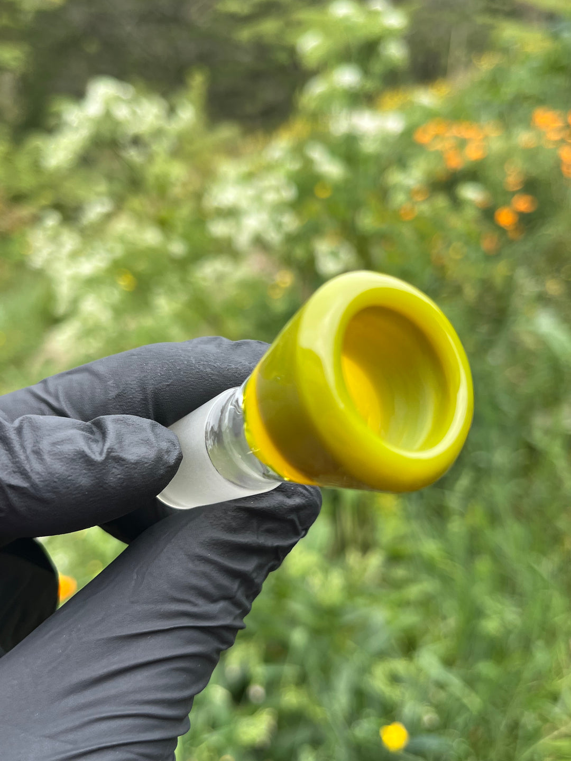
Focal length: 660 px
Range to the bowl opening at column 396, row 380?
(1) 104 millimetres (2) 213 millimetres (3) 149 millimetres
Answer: 1
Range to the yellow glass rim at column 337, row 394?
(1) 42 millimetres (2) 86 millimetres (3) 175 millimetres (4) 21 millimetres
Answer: 2
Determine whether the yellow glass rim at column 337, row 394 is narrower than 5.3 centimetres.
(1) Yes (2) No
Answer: 1
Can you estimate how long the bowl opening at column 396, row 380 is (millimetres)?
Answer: 24 millimetres
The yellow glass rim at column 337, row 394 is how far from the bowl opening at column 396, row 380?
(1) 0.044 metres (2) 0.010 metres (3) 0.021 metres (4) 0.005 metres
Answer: 3
